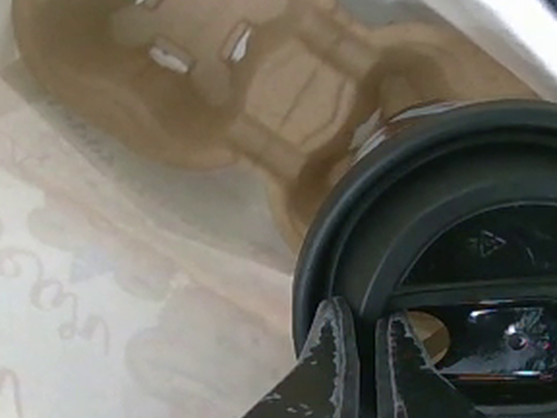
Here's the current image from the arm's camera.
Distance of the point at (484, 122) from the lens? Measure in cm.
About 14.2 cm.
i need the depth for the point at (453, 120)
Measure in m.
The point at (453, 120) sits about 0.143 m away.
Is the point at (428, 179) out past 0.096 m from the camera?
Yes
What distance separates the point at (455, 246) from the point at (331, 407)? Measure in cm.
About 6.1 cm apart.
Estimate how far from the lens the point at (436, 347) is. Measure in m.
0.147 m from the camera.
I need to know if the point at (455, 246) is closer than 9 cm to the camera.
No
